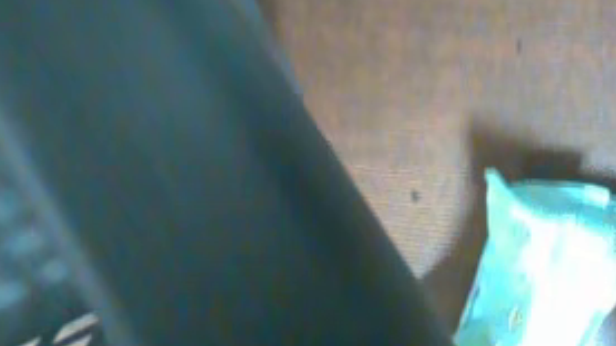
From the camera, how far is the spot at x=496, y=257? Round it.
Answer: About 31 centimeters
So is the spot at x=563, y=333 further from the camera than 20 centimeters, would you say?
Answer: Yes
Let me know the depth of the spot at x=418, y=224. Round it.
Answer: About 33 centimeters
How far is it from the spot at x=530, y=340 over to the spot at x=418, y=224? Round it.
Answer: About 7 centimeters
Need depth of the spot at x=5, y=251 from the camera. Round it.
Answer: About 34 centimeters
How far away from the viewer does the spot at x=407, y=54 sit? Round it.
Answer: About 31 centimeters
